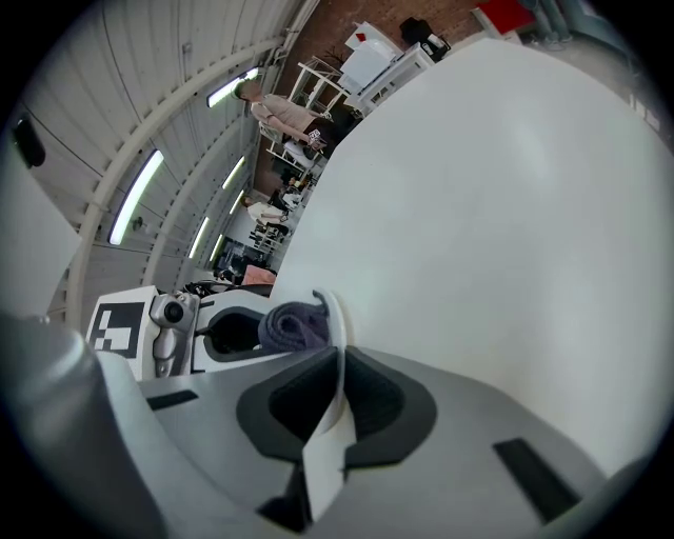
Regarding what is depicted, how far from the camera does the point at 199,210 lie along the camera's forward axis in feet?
11.092

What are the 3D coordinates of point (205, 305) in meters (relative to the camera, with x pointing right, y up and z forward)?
(-0.140, -0.039, 0.135)

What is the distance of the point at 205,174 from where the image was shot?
281.6 centimetres

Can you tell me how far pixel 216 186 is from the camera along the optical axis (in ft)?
12.121

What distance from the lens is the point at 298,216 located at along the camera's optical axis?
359.5 cm

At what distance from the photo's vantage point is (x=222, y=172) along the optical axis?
3.575 m

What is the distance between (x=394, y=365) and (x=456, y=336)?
1.59 inches

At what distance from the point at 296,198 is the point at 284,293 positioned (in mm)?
3990

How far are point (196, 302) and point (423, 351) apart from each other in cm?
20.5

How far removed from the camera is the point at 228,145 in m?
2.960

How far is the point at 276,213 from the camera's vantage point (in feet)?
9.637

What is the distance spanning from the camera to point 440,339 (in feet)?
0.257

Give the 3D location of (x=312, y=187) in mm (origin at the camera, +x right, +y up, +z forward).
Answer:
(-728, 2109, 3874)

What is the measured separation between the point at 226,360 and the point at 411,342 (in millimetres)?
141
